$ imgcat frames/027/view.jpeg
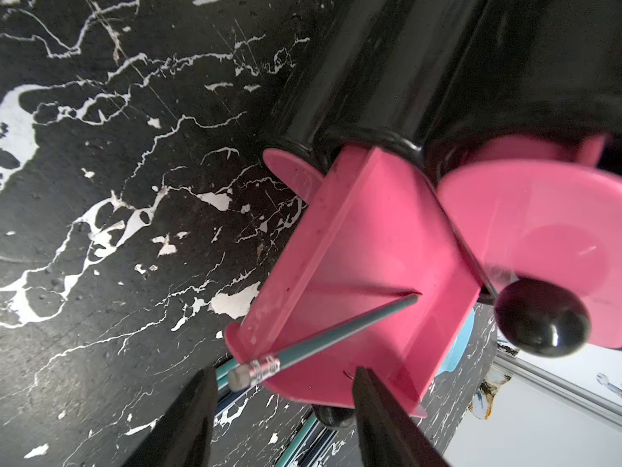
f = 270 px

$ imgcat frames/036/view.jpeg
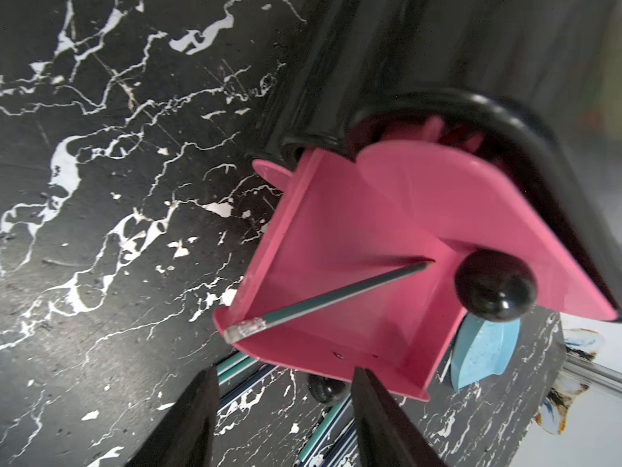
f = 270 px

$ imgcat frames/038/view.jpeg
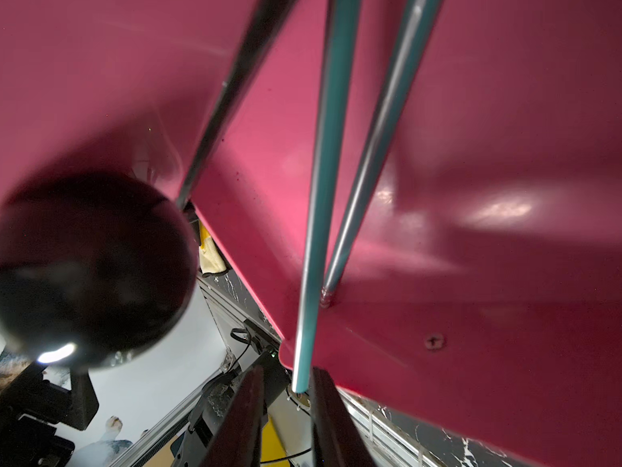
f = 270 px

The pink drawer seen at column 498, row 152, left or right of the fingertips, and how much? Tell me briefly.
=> That's 0.049 m right.
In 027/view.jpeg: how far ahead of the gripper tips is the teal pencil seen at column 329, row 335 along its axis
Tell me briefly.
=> Around 0.028 m to go.
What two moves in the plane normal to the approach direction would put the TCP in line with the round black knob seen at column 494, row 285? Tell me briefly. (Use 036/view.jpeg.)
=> Go 0.091 m right and 0.014 m up.
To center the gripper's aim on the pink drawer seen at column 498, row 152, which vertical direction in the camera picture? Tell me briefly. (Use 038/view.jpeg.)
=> Up in the wrist-cam view.
